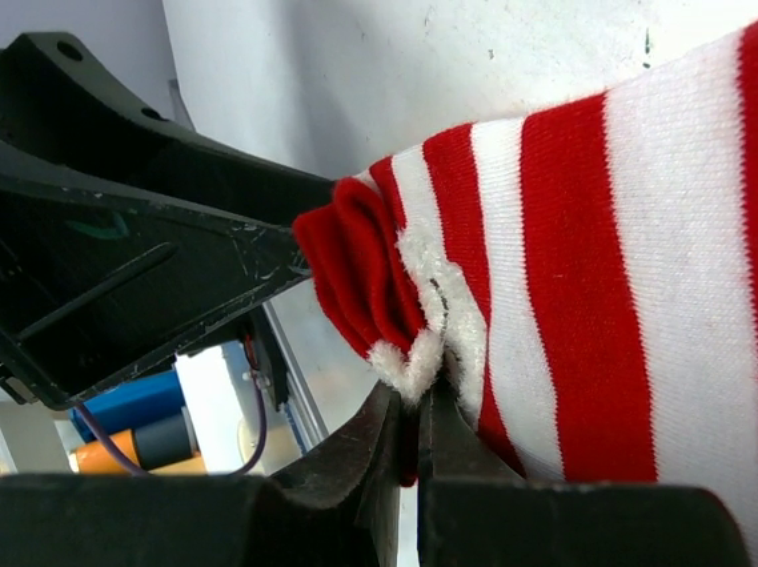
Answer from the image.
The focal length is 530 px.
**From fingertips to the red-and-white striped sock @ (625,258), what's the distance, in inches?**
3.5 in

